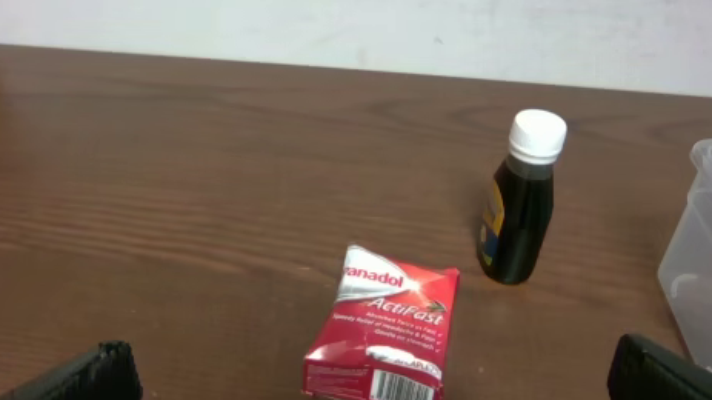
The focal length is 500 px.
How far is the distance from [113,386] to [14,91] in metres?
0.569

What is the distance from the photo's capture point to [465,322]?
1.004ft

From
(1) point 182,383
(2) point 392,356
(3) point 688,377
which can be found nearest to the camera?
(3) point 688,377

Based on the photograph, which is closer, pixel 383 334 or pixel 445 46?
pixel 383 334

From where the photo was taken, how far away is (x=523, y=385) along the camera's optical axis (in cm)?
27.3

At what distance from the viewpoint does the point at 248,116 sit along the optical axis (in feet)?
1.649

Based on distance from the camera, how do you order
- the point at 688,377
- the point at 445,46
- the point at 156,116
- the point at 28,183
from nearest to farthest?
the point at 688,377
the point at 28,183
the point at 156,116
the point at 445,46

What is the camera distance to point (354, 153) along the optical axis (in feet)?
1.485

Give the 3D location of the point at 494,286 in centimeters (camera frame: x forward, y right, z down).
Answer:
(33.0, 9.1, 5.7)

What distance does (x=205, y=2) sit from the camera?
556 mm

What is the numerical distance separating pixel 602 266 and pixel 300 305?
21.0cm

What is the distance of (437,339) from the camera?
9.77 inches

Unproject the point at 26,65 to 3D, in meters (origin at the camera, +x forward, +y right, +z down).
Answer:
(0.587, -0.390, -0.160)

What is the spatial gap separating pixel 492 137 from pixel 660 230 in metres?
0.165

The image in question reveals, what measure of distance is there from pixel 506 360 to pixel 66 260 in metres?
0.290

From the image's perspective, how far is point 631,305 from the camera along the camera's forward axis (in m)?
0.319

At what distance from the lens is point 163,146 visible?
452mm

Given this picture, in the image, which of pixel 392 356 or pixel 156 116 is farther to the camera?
pixel 156 116

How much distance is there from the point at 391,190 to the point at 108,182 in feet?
0.758

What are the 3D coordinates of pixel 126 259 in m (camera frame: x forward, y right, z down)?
(0.340, -0.155, 0.040)

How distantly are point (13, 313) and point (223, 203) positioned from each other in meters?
0.151

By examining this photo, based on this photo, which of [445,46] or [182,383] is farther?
[445,46]

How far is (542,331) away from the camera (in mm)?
301
